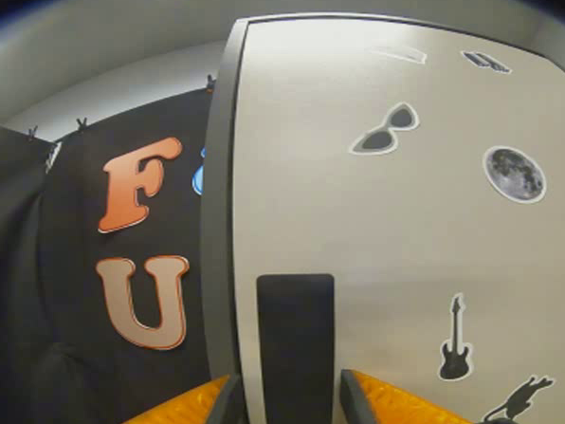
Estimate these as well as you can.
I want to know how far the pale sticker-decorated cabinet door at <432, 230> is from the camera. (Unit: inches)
5.9 inches

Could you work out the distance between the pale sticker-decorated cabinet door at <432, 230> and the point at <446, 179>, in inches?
1.4 inches

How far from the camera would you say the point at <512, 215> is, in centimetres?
14.2 centimetres

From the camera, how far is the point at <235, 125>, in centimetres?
17.6 centimetres

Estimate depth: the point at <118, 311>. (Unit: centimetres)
67.9 centimetres

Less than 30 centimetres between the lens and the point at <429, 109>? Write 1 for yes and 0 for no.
1

